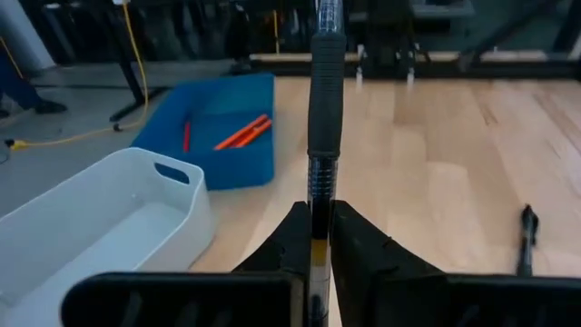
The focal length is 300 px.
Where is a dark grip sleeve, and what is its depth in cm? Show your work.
Pixel: (328, 44)
Edges: (323, 156), (329, 32)
Size in the image = √((329 − 323)² + (156 − 32)²) = 124 px
Physical size ≈ 3.7 cm
Distance from the camera = focal length × physical size / size in the image = 300 × 3.7 / 124 = 9.0 cm
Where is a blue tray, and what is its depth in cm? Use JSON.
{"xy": [222, 103], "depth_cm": 56.9}
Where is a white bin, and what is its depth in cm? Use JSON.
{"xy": [123, 219], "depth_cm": 35.8}
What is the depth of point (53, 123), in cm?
263.0
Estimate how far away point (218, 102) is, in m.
0.569
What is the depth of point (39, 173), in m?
1.994
